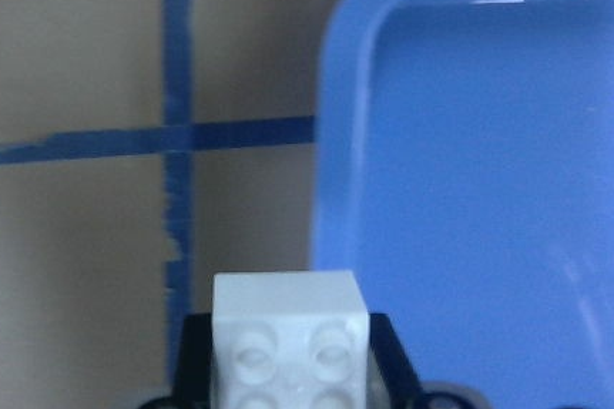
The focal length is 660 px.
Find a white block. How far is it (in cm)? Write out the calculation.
Location: (291, 329)
Opposite edges: (215, 362), (365, 362)
Span in pixels = 365 - 215 = 150 px
Actual span ≈ 3.0 cm
Distance = focal length * actual span / span in pixels = 660 * 3.0 / 150 = 13.2 cm
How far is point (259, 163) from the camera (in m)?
0.23
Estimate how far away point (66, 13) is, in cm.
21.1
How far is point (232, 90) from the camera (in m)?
0.23
